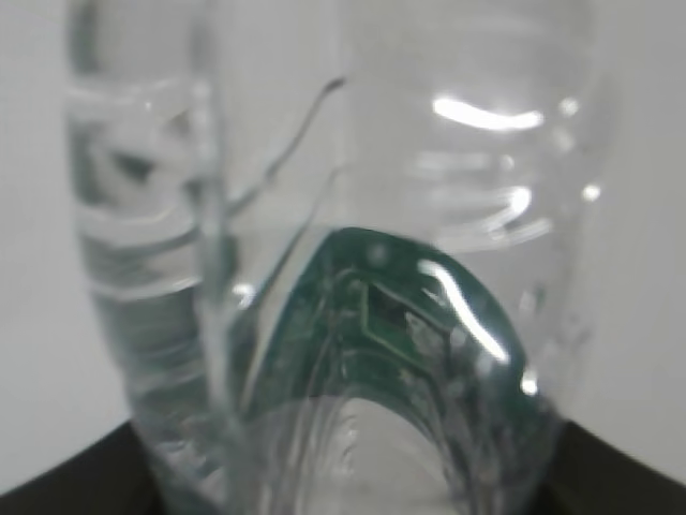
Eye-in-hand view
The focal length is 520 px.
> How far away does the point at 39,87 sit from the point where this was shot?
296 millimetres
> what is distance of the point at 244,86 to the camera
323 millimetres
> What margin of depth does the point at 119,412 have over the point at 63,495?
334 millimetres
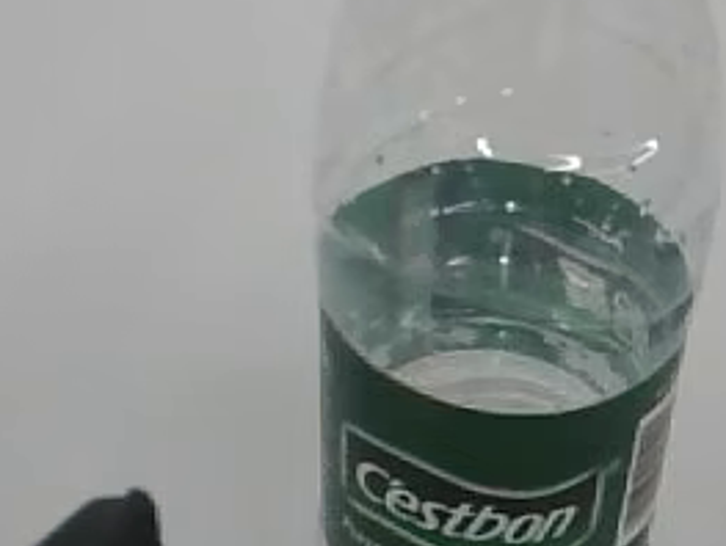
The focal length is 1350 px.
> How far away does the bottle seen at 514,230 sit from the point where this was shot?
180 millimetres
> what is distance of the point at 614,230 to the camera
178 millimetres
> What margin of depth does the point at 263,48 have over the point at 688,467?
133 millimetres
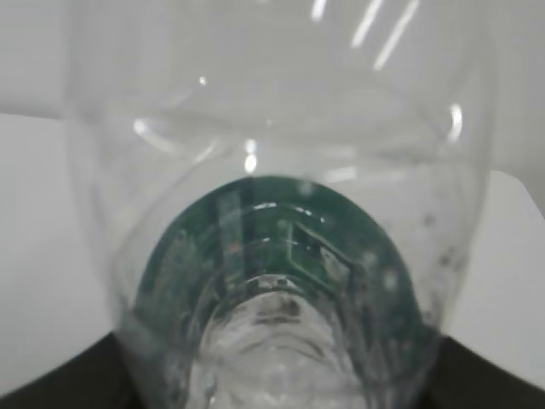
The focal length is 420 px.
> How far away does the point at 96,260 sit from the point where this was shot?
361 millimetres
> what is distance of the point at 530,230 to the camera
425 millimetres
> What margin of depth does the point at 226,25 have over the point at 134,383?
299 millimetres
